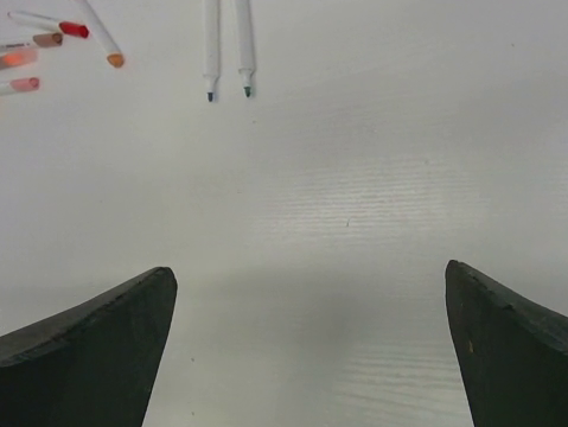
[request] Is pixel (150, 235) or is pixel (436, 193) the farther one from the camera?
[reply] pixel (150, 235)
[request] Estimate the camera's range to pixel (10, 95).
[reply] 53.3 centimeters
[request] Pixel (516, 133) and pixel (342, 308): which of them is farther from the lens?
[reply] pixel (342, 308)
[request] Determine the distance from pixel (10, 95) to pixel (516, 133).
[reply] 51.7 centimeters
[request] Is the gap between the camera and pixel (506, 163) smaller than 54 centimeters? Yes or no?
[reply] yes
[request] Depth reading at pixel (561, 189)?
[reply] 24.8 centimeters
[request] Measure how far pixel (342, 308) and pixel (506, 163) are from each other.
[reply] 14.1 centimeters
